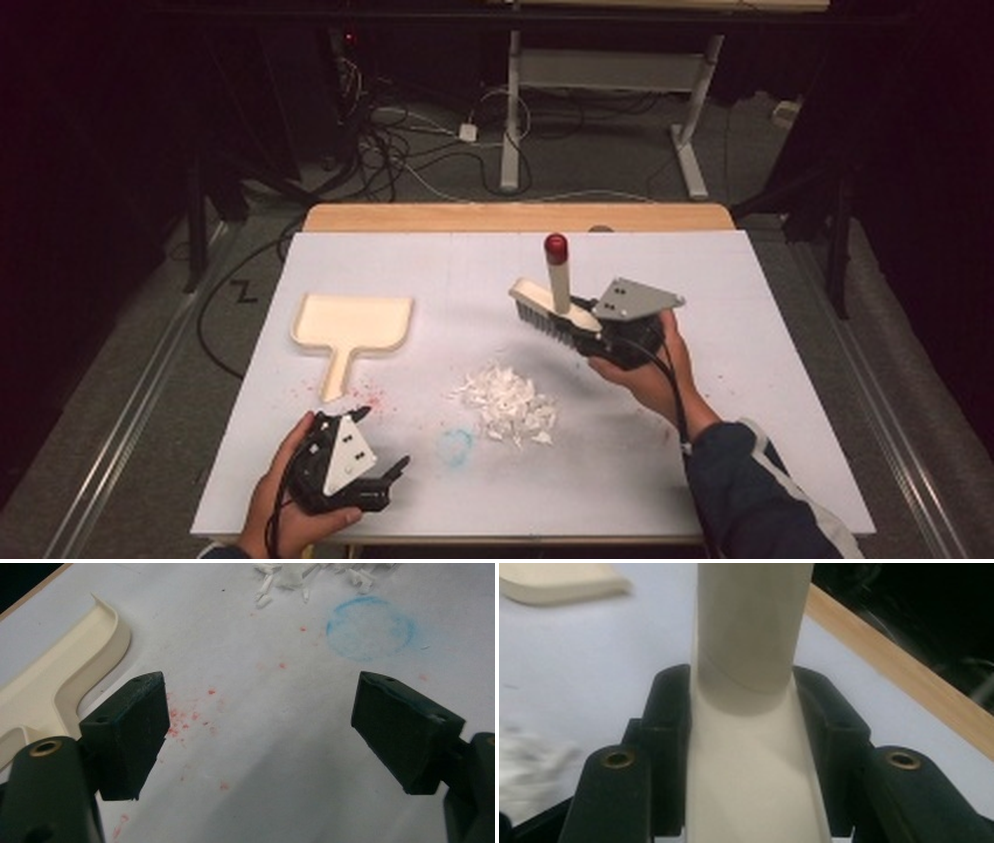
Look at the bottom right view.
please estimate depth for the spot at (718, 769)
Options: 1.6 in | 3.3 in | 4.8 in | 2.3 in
3.3 in

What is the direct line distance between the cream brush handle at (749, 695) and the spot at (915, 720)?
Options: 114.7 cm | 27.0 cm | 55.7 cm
27.0 cm

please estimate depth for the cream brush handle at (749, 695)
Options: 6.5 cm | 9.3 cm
9.3 cm

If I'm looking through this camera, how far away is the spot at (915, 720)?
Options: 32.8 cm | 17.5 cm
32.8 cm

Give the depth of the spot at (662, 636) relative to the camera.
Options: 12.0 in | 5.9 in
12.0 in

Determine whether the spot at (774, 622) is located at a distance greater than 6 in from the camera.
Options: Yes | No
No

